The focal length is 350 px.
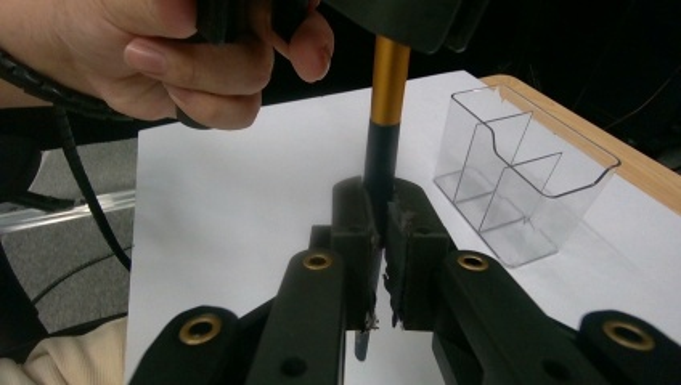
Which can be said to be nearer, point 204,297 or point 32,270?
point 204,297

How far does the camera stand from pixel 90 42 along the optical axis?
0.131 m

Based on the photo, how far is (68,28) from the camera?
130 mm

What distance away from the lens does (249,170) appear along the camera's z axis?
0.398 metres

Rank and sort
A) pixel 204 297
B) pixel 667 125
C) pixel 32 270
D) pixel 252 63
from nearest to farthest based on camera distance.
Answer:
pixel 252 63, pixel 204 297, pixel 32 270, pixel 667 125

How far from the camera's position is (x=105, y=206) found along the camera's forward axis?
1247 mm

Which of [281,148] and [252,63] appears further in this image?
[281,148]

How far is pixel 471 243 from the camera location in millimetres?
319

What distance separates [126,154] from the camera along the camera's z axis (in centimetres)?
146.4

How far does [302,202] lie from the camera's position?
0.359m

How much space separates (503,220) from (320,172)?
19.6 centimetres

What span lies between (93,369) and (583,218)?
46.5 centimetres

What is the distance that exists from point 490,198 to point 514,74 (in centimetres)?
146.7

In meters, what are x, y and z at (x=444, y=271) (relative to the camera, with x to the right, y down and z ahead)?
(0.021, 0.016, 0.069)

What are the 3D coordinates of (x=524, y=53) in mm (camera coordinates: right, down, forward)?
(771, -580, 1450)

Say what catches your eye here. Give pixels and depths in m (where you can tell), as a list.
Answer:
- clear organizer (521,178)
- worktop (243,217): 0.346 m
- upright pen (383,135): 0.086 m

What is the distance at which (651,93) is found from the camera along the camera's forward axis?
117.4 centimetres

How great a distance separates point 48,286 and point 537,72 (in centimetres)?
192.5
